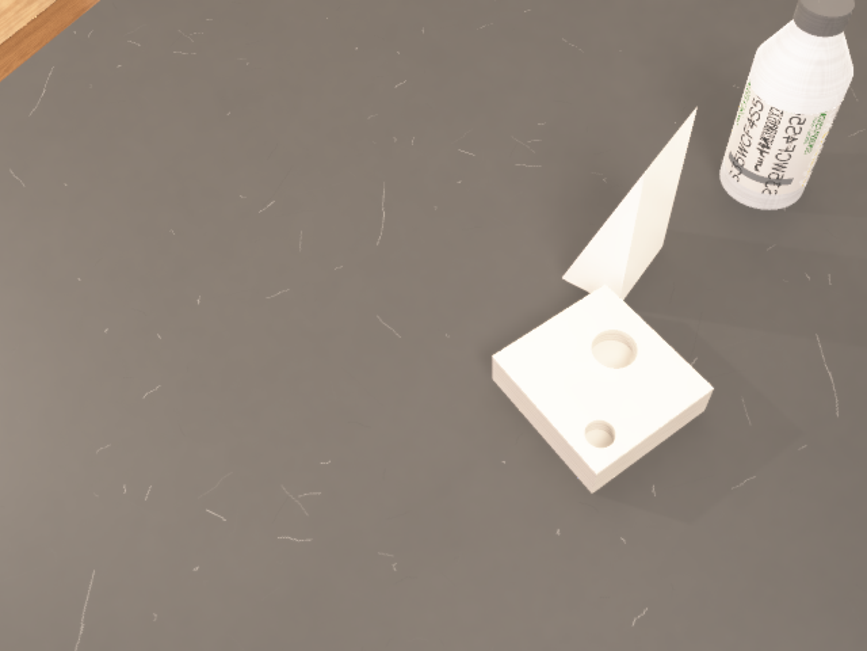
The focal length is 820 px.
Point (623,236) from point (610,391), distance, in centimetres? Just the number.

8.8

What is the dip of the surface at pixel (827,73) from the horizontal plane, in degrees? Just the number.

60

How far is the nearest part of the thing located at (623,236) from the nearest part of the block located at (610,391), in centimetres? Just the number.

0.7

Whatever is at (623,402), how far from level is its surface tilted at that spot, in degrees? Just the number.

0

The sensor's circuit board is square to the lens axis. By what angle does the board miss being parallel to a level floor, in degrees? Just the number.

35

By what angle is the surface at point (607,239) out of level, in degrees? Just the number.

90

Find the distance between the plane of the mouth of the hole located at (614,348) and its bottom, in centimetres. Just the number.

1.1

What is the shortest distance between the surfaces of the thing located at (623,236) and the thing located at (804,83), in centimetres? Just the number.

6.9

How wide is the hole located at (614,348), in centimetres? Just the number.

2.7

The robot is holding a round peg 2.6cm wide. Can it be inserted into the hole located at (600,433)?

no

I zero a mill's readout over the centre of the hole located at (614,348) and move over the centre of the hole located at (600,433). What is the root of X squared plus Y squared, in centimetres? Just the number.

5.5

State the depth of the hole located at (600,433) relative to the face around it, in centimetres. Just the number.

1.1

